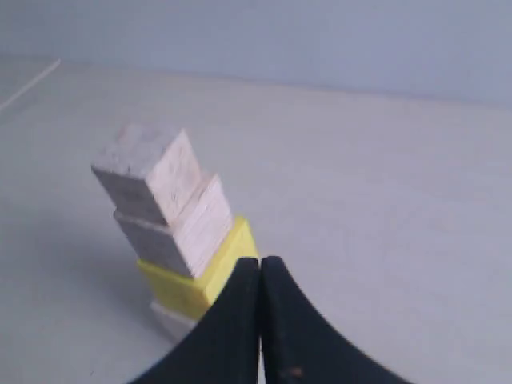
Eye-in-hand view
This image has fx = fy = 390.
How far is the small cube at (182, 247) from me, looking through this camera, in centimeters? about 24.2 cm
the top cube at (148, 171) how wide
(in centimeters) about 5.5 cm
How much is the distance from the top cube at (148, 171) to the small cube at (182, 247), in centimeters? about 6.0 cm
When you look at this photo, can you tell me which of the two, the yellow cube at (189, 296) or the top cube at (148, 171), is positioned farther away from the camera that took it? the yellow cube
